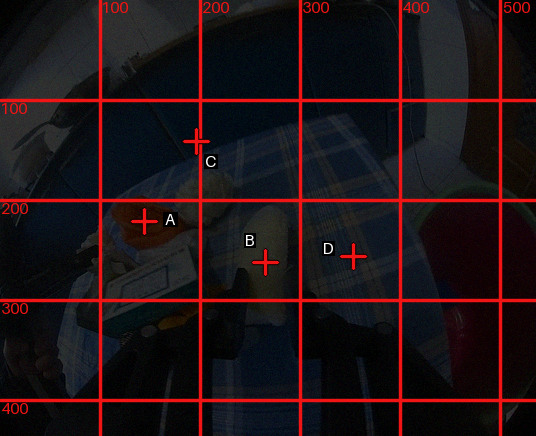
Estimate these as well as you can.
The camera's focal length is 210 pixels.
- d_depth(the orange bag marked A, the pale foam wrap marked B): 6.1 cm.
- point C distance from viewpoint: 54.8 cm.
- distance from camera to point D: 13.7 cm.
